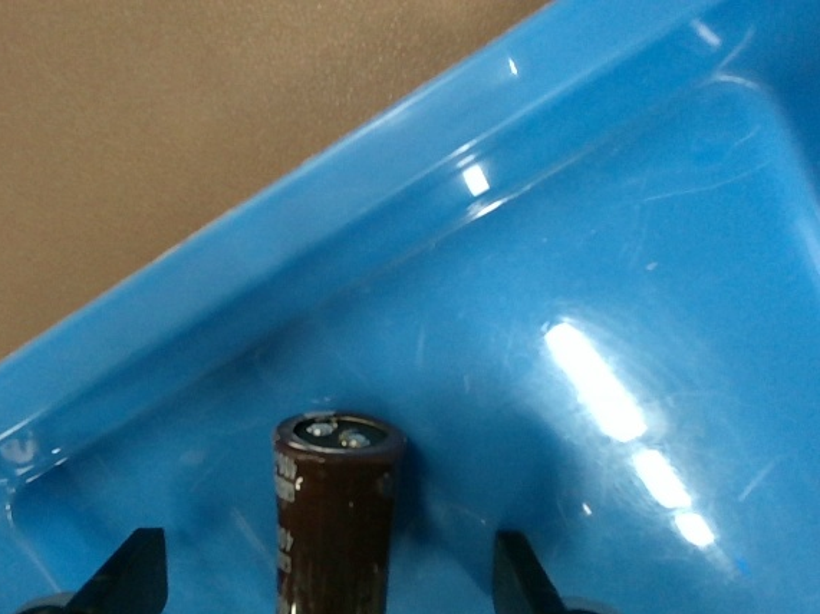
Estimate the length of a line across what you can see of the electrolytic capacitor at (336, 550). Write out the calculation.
Actual size ≈ 2.4 cm
Edges: (279, 549), (389, 552)
Size in pixels = sqrt((389 - 279)^2 + (552 - 549)^2) = 110 px
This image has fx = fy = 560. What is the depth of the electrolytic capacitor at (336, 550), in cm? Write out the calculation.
Distance = focal length * actual size / size in pixels = 560 * 2.4 / 110 = 12.2 cm
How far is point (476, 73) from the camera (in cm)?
9.4
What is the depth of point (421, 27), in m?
0.122
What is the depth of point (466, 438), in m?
0.138
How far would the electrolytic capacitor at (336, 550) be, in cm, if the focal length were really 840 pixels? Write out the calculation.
Distance = focal length * actual size / size in pixels = 840 * 2.4 / 110 = 18.3 cm
